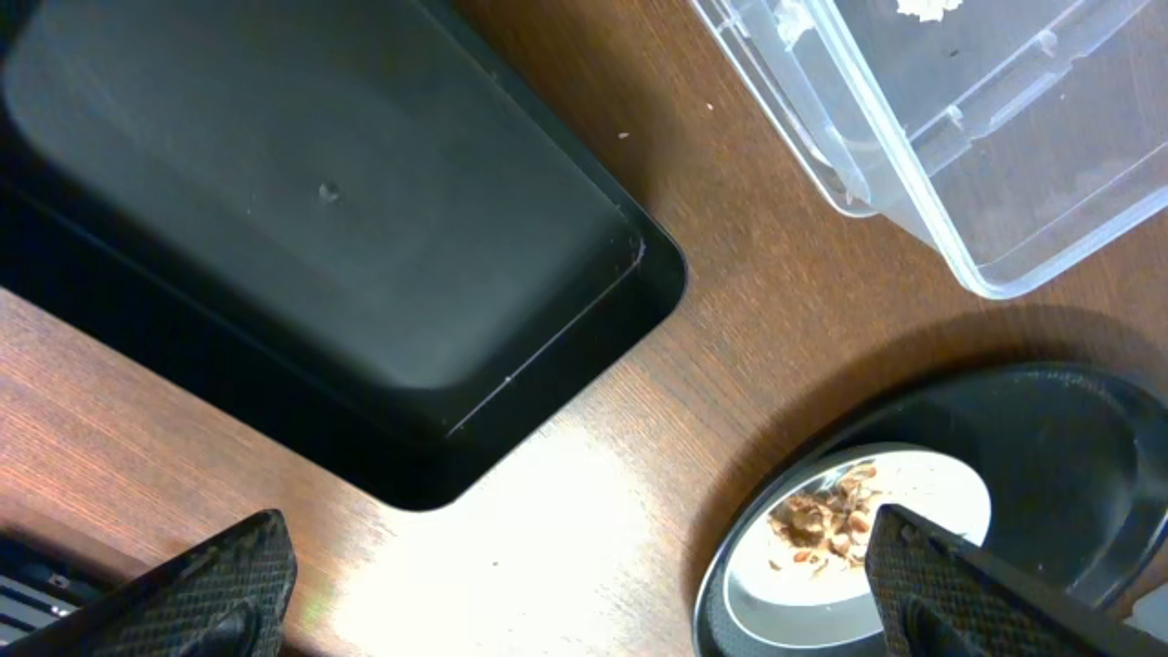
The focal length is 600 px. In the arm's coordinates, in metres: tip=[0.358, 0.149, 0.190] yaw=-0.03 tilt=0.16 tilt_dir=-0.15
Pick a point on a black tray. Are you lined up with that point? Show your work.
Black tray: pixel (1055, 429)
Where the gripper would land: (519, 209)
Gap right in the picture ~ 0.350 m
Gap up in the picture ~ -0.163 m
Picture right, in the arm's axes = (cos(yaw), sin(yaw)) = (cos(-0.03), sin(-0.03)) = (1.000, -0.030)
Picture up, in the arm's axes = (-sin(yaw), cos(yaw)) = (0.030, 1.000)
Move = gap right * picture right + gap up * picture up = 0.350 * (1.000, -0.030) + (-0.163) * (0.030, 1.000) = (0.345, -0.174) m
Target = tip + move = (0.358, 0.149) + (0.345, -0.174) = (0.703, -0.025) m
Length of the move = sqrt(0.345**2 + (-0.174)**2) = 0.386 m
Lined up (within 0.02 m)? 0.386 >= 0.02, so no
